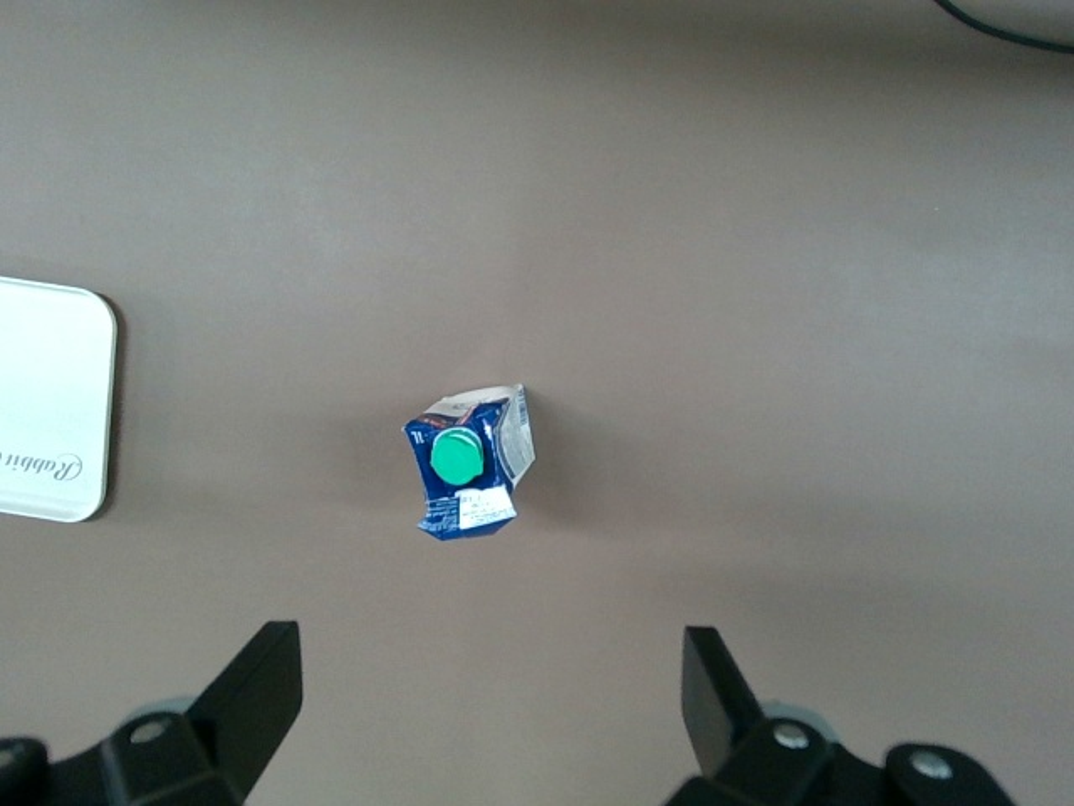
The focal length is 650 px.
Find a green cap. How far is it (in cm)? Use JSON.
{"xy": [457, 460], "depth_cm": 41.0}
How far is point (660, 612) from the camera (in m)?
0.60
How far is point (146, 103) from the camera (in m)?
0.57
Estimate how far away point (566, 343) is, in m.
0.58
